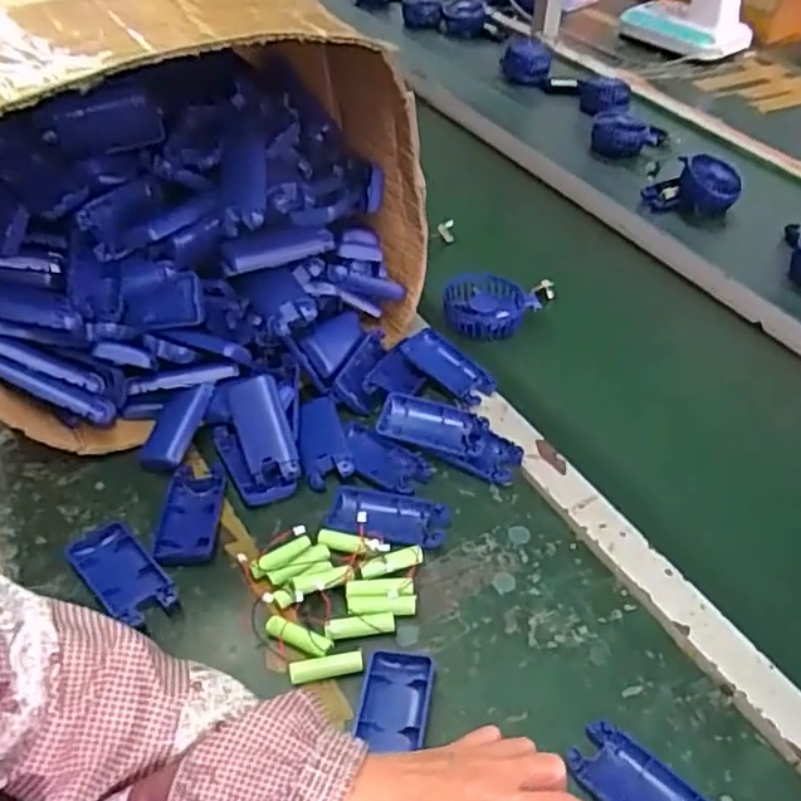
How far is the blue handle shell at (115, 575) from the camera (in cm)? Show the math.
Edges: (78, 537), (144, 626)
True span ~ 8.3 cm
Apparent span = sqrt((144 - 78)**2 + (626 - 537)**2) = 111 px
Focal length ~ 740 px
Depth = focal length * true span / apparent span = 740 * 8.3 / 111 = 55.3 cm
